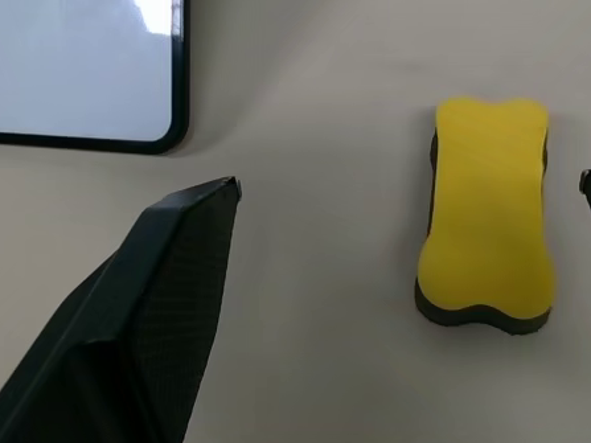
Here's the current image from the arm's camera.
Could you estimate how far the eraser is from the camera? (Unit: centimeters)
15.1 cm
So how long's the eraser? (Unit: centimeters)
6.7 cm
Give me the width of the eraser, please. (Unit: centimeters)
3.3 cm
